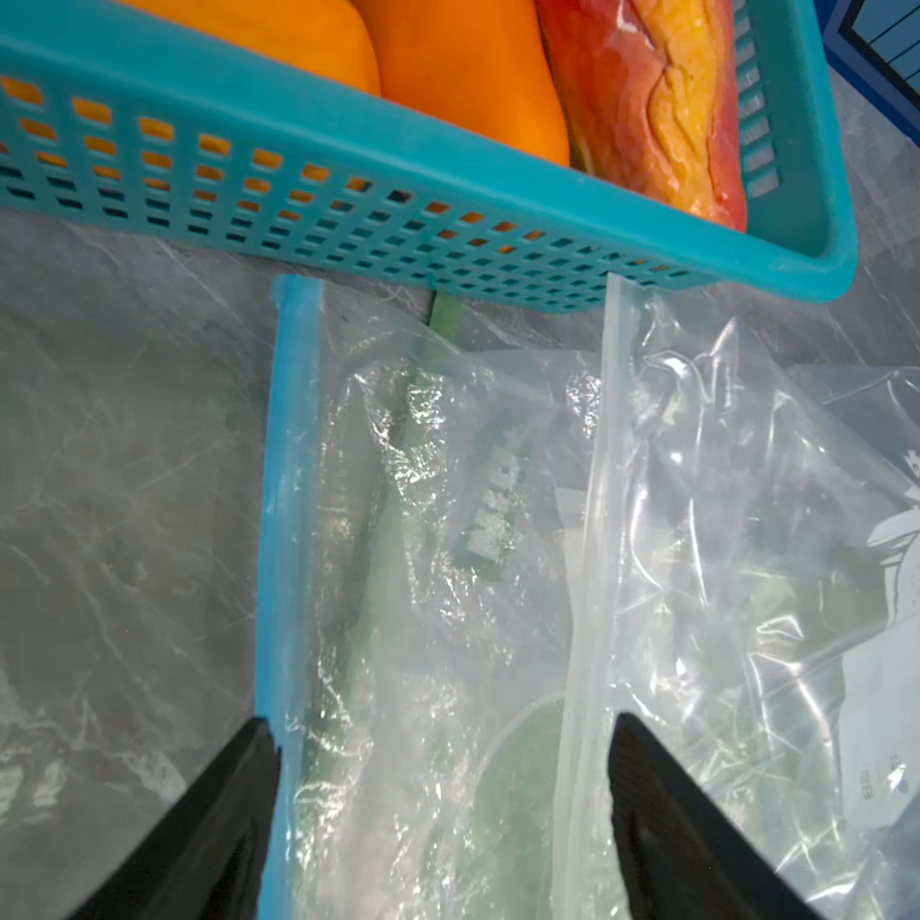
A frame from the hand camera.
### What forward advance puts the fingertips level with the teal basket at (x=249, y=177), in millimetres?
75

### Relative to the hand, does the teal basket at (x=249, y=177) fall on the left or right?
left

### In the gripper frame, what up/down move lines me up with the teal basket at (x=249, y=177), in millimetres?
up 87

